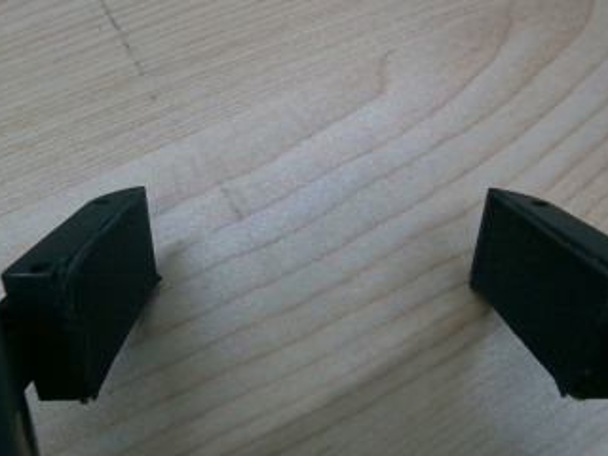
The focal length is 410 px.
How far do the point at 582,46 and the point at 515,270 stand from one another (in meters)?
0.107

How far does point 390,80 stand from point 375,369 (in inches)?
3.44

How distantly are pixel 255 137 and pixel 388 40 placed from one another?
2.30 inches

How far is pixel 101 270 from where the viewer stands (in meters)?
0.072

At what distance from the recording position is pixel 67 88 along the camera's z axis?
12.3cm

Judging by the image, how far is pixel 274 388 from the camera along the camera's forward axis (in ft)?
0.306

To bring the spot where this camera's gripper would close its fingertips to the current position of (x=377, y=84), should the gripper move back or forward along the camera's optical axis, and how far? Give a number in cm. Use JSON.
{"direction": "forward", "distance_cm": 2.2}

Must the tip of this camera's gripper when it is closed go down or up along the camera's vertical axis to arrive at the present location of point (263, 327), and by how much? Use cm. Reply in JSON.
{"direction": "down", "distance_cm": 2.8}

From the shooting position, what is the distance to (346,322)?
0.329ft

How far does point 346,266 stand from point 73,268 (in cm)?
6.3

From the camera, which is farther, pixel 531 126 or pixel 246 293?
pixel 531 126

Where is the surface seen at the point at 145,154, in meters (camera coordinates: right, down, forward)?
(-0.045, -0.021, 0.115)

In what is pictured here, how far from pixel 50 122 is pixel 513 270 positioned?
0.417ft

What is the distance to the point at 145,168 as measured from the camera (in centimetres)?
11.4

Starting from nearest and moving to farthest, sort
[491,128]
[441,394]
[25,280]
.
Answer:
[25,280] → [441,394] → [491,128]

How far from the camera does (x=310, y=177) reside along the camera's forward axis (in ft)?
0.379

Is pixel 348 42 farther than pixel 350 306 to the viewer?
Yes

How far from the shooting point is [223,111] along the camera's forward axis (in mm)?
123

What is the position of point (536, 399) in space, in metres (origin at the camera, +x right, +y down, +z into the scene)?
(0.053, 0.039, 0.095)

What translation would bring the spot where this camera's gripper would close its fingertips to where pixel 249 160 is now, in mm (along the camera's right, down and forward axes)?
(-16, -15, 9)

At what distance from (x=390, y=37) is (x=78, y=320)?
0.126 m

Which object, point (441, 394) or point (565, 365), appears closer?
point (565, 365)

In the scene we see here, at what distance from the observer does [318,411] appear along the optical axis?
92 millimetres

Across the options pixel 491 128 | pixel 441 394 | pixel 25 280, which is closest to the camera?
pixel 25 280

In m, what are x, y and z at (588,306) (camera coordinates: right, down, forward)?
(0.044, 0.012, 0.065)

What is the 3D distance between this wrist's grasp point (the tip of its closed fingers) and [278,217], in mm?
8

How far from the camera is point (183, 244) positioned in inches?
4.16
